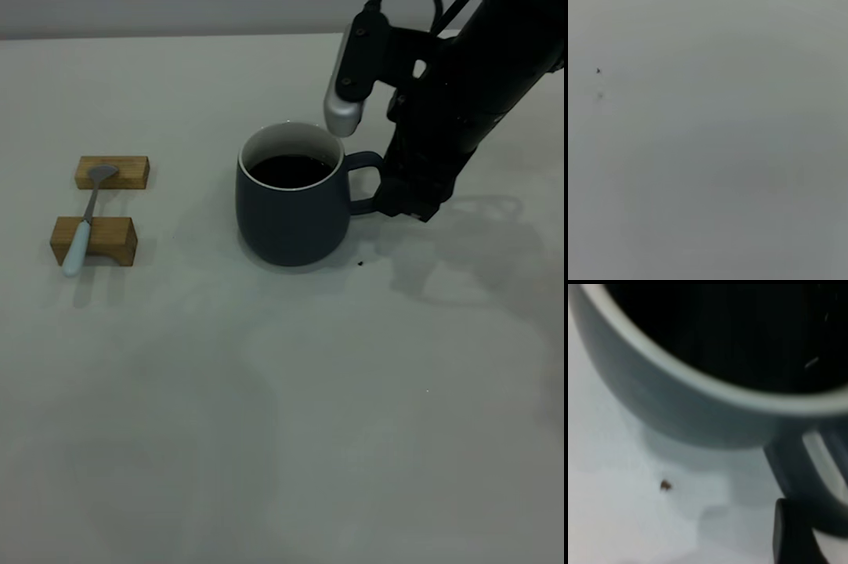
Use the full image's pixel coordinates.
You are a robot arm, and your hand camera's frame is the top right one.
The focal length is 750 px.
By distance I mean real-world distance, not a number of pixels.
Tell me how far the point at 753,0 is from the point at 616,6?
0.347ft

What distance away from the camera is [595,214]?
1.684ft

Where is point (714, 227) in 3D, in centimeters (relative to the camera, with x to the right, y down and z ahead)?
(0.4, 5.8, 49.7)

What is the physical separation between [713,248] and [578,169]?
0.112 meters

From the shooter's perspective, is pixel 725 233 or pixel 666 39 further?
pixel 666 39

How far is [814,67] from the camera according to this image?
1.768ft

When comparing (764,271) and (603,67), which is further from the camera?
(603,67)

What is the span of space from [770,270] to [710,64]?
0.162 metres

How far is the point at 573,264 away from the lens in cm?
50.0

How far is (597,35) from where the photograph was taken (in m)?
0.575

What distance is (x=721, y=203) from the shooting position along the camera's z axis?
504mm

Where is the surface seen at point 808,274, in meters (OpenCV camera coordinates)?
(0.064, 0.086, 0.475)

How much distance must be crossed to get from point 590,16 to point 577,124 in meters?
0.092

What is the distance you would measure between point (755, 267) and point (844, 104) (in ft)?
0.434

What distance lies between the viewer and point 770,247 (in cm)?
48.6

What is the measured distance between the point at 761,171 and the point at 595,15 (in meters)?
0.185

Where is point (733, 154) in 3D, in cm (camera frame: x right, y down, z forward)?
(1.8, 1.0, 51.8)

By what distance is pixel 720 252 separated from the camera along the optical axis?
19.29 inches

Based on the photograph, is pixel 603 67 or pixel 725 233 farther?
pixel 603 67

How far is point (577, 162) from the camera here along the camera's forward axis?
0.532 meters

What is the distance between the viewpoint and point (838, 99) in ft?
1.724
